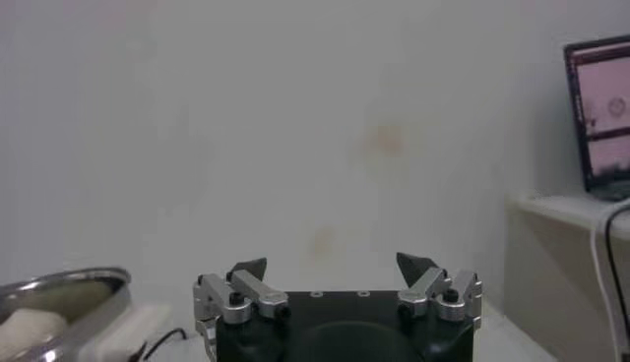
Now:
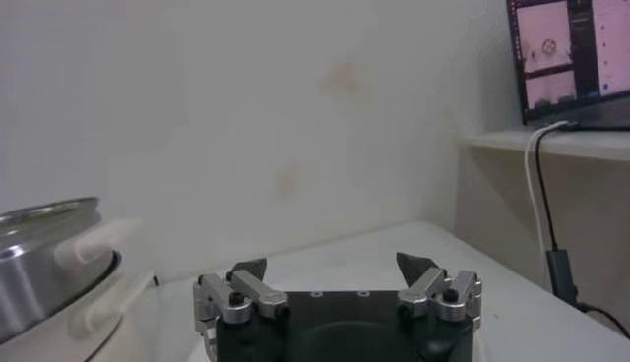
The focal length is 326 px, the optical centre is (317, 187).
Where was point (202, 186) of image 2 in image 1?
[234, 243]
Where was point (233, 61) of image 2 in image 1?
[272, 120]
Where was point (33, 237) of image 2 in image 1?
[54, 343]
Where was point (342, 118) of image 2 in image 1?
[380, 178]
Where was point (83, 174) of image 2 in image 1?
[122, 227]
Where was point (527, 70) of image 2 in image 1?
[590, 132]
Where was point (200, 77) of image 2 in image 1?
[238, 135]
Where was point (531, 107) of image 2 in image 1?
[595, 174]
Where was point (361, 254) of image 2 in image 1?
hidden
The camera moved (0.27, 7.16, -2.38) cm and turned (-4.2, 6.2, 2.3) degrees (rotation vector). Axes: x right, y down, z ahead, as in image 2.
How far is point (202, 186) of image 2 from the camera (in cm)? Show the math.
In image 1: (234, 243)
Lens distortion: small
With the camera's turn undone = (234, 243) rotated by (4.2, -6.2, -2.3) degrees = (198, 224)
Parallax in y = 224 - 186 = 38 px
Pixels from centre = 224 - 187 = 37 px
Depth = (focal length * move down - pixels from centre * move ahead) / parallax = (326 * 7.16 - 37 * (-2.38)) / 38 = (2334.16 - (-88.06)) / 38 = 2422.22 / 38 = 63.7 cm
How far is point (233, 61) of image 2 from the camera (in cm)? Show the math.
In image 1: (272, 120)
Lens distortion: small
With the camera's turn undone = (272, 120) rotated by (4.2, -6.2, -2.3) degrees = (231, 96)
Parallax in y = 96 - 61 = 35 px
Pixels from centre = 96 - 187 = -91 px
Depth = (focal length * move down - pixels from centre * move ahead) / parallax = (326 * 7.16 - (-91) * (-2.38)) / 35 = (2334.16 - 216.58) / 35 = 2117.58 / 35 = 60.5 cm
